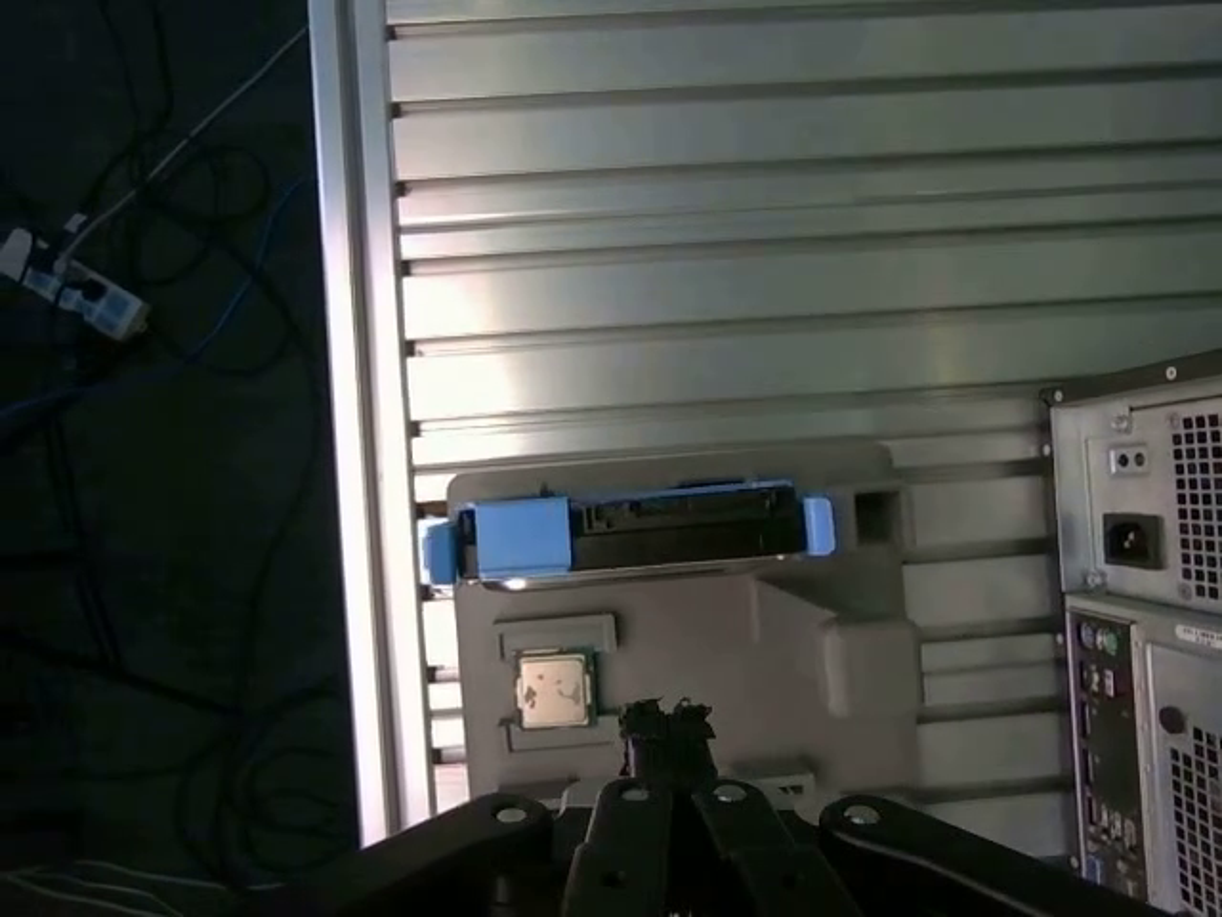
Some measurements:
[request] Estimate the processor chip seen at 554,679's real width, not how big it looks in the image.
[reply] 3.3 centimetres
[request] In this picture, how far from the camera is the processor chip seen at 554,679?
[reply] 34.6 centimetres
